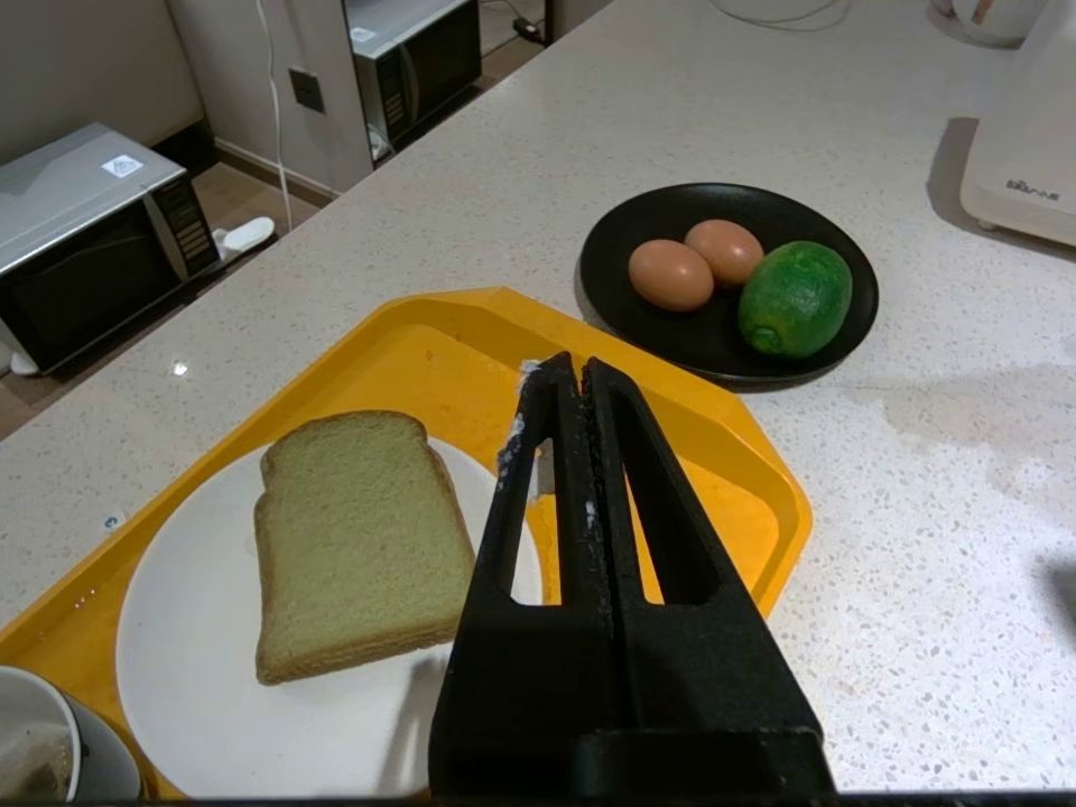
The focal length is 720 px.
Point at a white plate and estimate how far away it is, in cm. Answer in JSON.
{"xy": [323, 735], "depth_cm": 31.4}
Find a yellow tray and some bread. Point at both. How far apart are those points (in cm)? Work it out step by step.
Yellow tray: at (427, 360), depth ≈ 46.5 cm
Bread: at (362, 541), depth ≈ 35.6 cm
Offset in the image plane ≈ 9.9 cm
Depth offset = 46.5 − 35.6 = 10.9 cm
Straight-line distance = √(offset in the image plane² + depth offset²) = √(9.9² + 10.9²) = 14.7 cm
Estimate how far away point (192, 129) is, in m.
1.976
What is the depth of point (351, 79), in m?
1.560
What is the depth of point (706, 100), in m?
0.671
